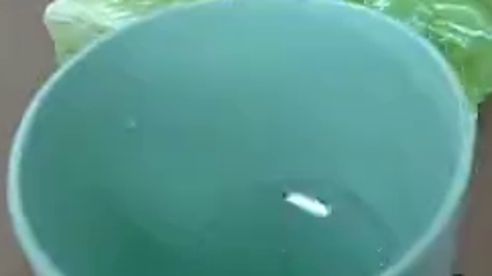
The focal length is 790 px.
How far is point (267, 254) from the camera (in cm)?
15.6
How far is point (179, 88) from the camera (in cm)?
13.4
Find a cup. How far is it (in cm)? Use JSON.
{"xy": [240, 173], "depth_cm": 14.7}
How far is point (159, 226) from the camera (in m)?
0.14
